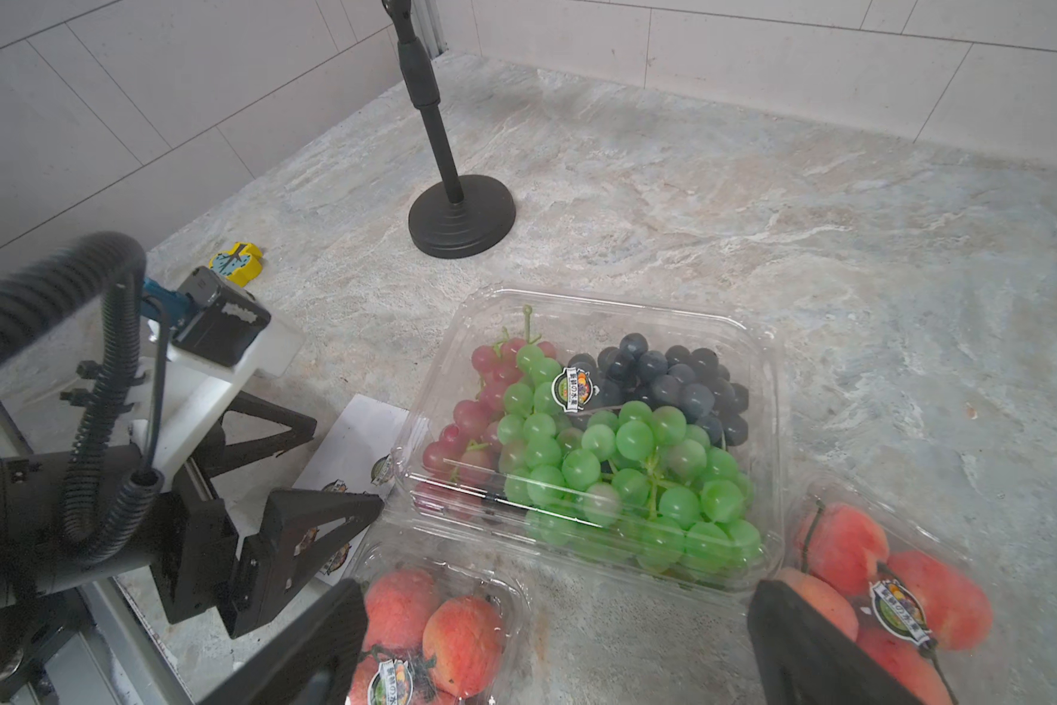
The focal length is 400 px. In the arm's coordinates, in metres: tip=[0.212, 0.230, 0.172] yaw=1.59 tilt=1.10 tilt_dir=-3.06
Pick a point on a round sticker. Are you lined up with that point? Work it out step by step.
Round sticker: at (572, 385)
Spot straight below the gripper: (591, 648)
Gap right in the image: about -0.001 m
Gap up in the image: about 0.103 m
Image right, in the arm's axes = (cos(yaw), sin(yaw)) = (cos(1.59), sin(1.59)) = (-0.019, 1.000)
Image up, in the arm's axes = (-sin(yaw), cos(yaw)) = (-1.000, -0.019)
Move = gap right * image right + gap up * image up = -0.001 * (-0.019, 1.000) + 0.103 * (-1.000, -0.019) = (-0.103, -0.003) m
New position = tip + move = (0.212, 0.230) + (-0.103, -0.003) = (0.109, 0.227) m
Distance to move = sqrt((-0.103)^2 + (-0.003)^2) = 0.103 m
Lined up (within 0.02 m)? 0.103 >= 0.02, so no
